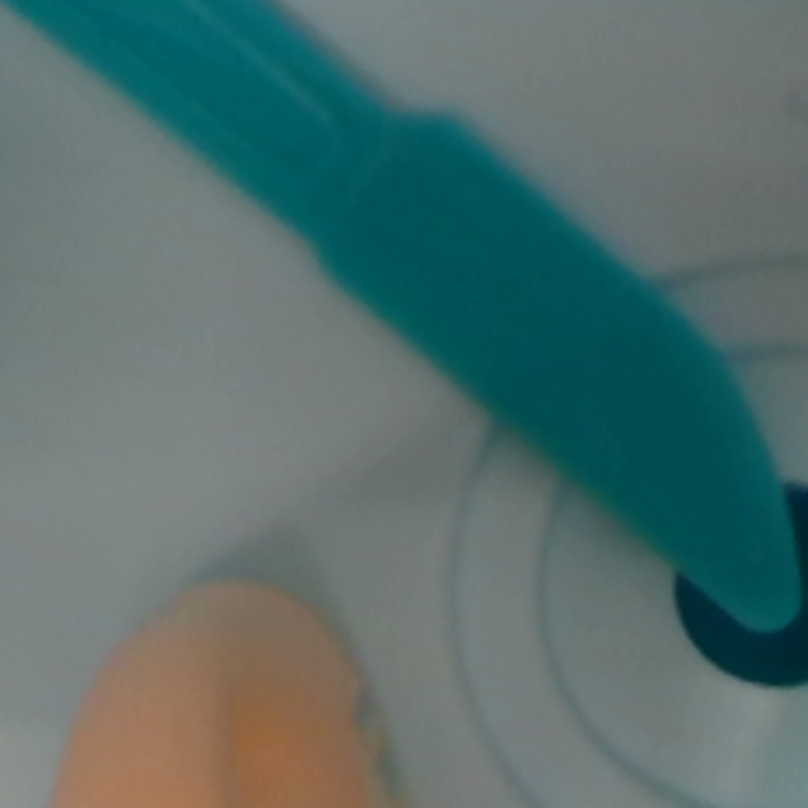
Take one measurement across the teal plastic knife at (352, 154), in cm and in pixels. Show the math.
True size ≈ 1.4 cm
Opposite edges: (290, 230), (393, 106)
Size in the image = √((393 − 290)² + (230 − 106)²) = 161 px
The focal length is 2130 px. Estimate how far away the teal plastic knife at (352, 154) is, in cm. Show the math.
Distance = focal length × true size / size in the image = 2130 × 1.4 / 161 = 18.5 cm
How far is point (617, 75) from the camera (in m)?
0.183
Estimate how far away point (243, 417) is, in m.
0.188
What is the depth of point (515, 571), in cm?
18.9
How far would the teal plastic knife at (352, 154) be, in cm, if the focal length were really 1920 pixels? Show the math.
Distance = focal length × true size / size in the image = 1920 × 1.4 / 161 = 16.7 cm
